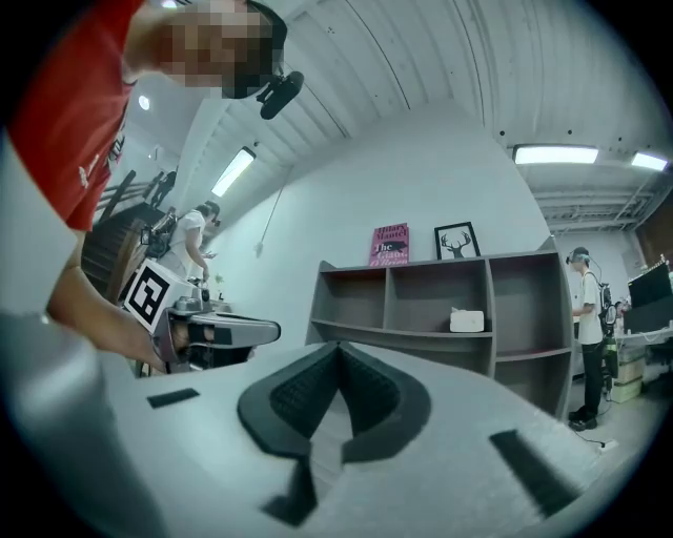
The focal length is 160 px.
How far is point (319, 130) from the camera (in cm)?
149.6
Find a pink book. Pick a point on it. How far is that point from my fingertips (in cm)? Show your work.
Where the fingertips would meet: at (328, 339), depth ≈ 10.7 cm
Pink book: at (391, 243), depth ≈ 64.8 cm
Ahead = object depth - fingertip depth = 64.8 - 10.7 = 54.1 cm
Right of the fingertips ≈ 23.2 cm
Down from the fingertips ≈ -14.6 cm
Distance = √(ahead² + right² + down²) = √(54.1² + 23.2² + (-14.6)²) = 60.6 cm
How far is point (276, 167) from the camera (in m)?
2.00
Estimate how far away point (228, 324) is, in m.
0.14
